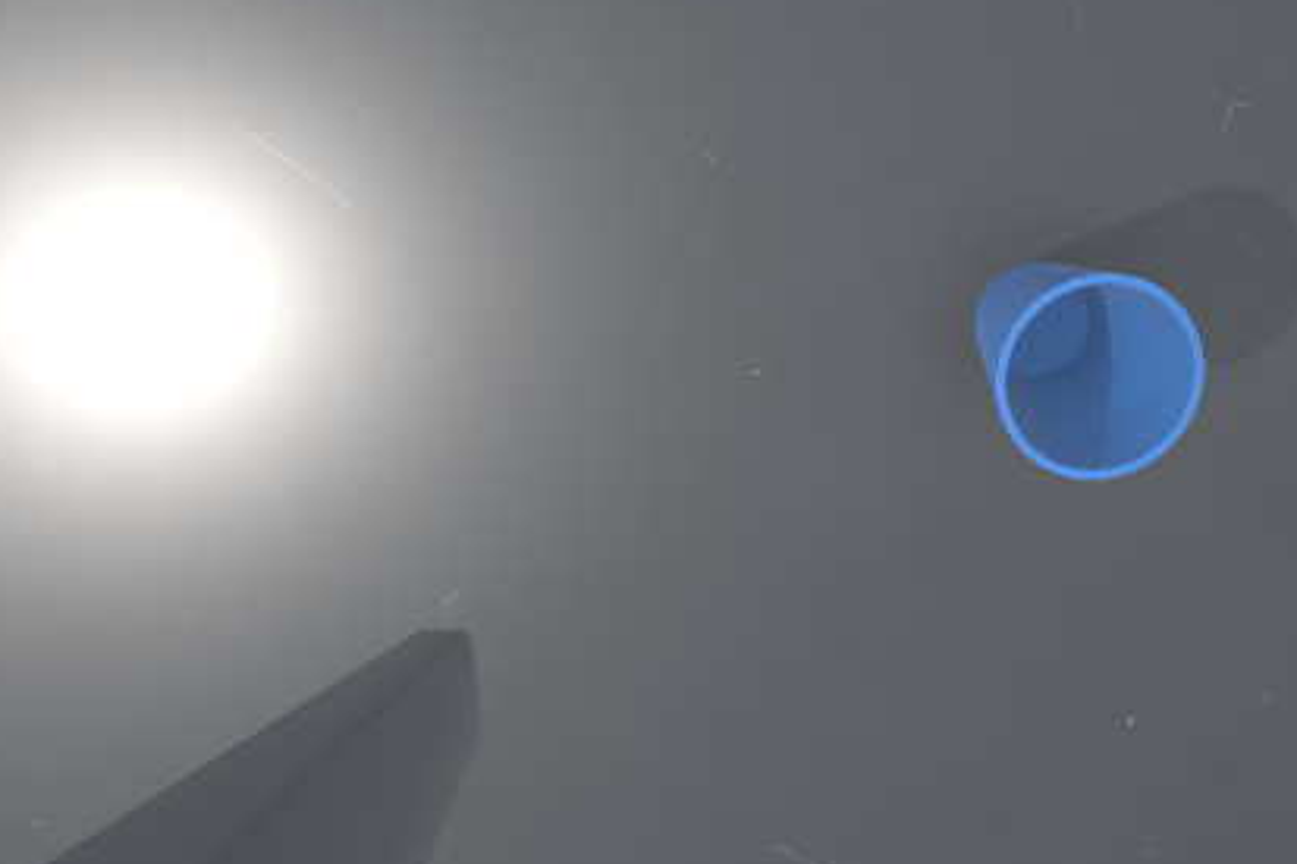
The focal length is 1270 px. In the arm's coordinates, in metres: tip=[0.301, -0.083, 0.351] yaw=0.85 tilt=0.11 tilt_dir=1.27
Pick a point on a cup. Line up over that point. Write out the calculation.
Cup: at (1088, 366)
Where the gripper would land: (814, 245)
Offset right in the image ≈ 0.100 m
Offset up in the image ≈ -0.043 m
Image right, in the arm's axes = (cos(yaw), sin(yaw)) = (cos(0.85), sin(0.85)) = (0.660, 0.751)
Image up, in the arm's axes = (-sin(yaw), cos(yaw)) = (-0.751, 0.660)
Move = offset right × image right + offset up × image up = 0.100 × (0.660, 0.751) + (-0.043) × (-0.751, 0.660) = (0.098, 0.047) m
Goal = tip + move = (0.301, -0.083) + (0.098, 0.047) = (0.399, -0.036) m
Distance to move = √(0.098² + 0.047²) = 0.109 m
Lined up already (within 0.02 m)? 0.109 ≥ 0.02, so no
